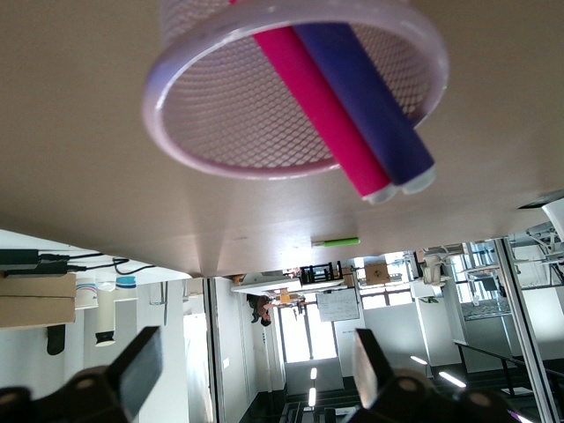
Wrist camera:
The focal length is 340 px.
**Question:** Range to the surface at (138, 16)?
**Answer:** Somewhere near 0.174 m.

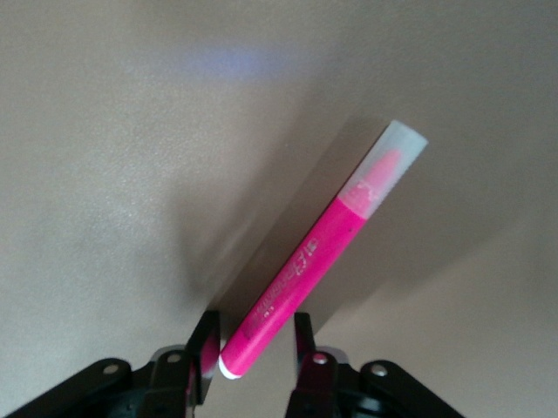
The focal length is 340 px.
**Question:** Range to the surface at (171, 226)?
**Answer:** Somewhere near 0.137 m.

